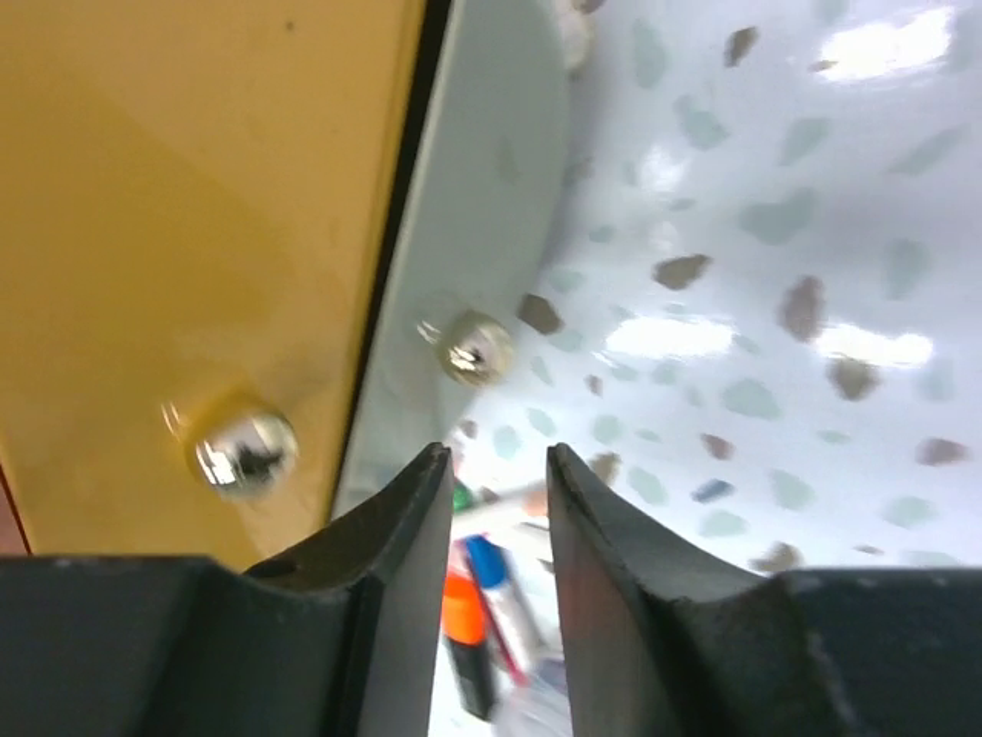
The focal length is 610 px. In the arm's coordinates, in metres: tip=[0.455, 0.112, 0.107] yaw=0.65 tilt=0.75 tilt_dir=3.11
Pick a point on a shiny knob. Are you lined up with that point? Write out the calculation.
Shiny knob: at (250, 452)
Spot straight below the gripper: (652, 340)
Offset right in the picture ≈ -0.032 m
Offset up in the picture ≈ 0.011 m (measured parallel to the ground, though from here the point appears below the landing spot)
Picture right, in the arm's axes = (cos(yaw), sin(yaw)) = (cos(0.65), sin(0.65)) = (0.796, 0.605)
Picture up, in the arm's axes = (-sin(yaw), cos(yaw)) = (-0.605, 0.796)
Move = offset right × picture right + offset up × picture up = -0.032 × (0.796, 0.605) + 0.011 × (-0.605, 0.796) = (-0.032, -0.011) m
New position = tip + move = (0.455, 0.112) + (-0.032, -0.011) = (0.423, 0.101) m
Distance to move = √((-0.032)² + (-0.011)²) = 0.034 m
Lined up (within 0.02 m)? 0.034 ≥ 0.02, so no
